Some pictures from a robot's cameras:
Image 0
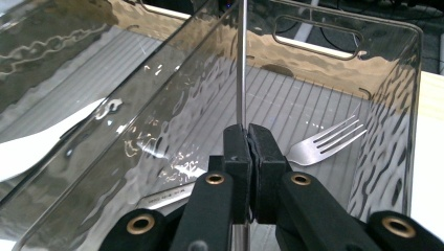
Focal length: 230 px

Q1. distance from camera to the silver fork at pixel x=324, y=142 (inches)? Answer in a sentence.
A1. The camera is 8.1 in from the silver fork at pixel x=324, y=142.

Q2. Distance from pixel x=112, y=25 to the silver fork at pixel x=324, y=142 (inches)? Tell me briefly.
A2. Just about 12.2 in.

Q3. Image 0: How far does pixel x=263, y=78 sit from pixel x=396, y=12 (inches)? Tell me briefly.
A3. About 62.2 in apart.

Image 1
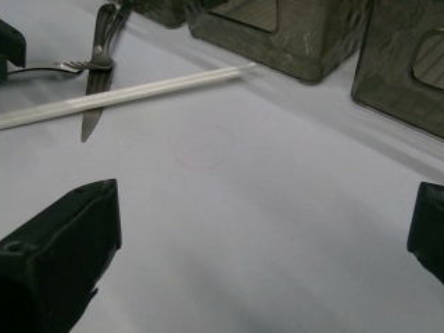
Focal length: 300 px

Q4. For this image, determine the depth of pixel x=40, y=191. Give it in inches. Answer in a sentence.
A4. Its depth is about 7.8 in.

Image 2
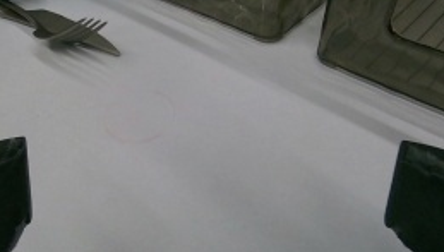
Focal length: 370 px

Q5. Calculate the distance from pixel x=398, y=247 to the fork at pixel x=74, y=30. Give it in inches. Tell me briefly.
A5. approx 8.9 in

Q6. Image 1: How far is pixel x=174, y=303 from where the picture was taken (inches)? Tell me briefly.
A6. Somewhere near 5.6 in.

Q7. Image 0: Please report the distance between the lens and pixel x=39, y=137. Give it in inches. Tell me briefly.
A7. About 8.2 in from the camera.

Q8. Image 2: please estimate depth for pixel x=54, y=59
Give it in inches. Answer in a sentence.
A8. It's roughly 9.3 in from the lens.

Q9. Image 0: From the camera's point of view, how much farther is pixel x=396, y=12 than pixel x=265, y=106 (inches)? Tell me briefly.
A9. 43.1 in behind.

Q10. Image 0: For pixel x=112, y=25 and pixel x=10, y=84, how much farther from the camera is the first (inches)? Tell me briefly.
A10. Roughly 3.3 in.

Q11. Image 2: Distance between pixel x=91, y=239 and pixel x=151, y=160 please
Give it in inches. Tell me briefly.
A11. 1.8 in

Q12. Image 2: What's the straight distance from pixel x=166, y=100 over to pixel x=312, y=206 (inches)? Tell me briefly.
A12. Around 3.7 in, point to point.

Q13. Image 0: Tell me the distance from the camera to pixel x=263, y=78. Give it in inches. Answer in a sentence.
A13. It's 10.1 in away.

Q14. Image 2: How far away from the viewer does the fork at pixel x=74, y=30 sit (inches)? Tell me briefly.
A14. About 9.9 in from the camera.

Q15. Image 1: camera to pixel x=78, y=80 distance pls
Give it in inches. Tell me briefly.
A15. About 10.6 in.

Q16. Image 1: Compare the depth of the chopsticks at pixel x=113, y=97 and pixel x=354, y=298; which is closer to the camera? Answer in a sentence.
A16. Pixel x=354, y=298 sits closer.

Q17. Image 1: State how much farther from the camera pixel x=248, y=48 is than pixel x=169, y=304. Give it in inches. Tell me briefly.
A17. Around 4.1 in, I think.

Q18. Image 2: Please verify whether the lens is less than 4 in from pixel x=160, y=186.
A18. No

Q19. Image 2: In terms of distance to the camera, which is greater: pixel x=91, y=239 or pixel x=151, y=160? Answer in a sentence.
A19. Pixel x=151, y=160 is the farther one.

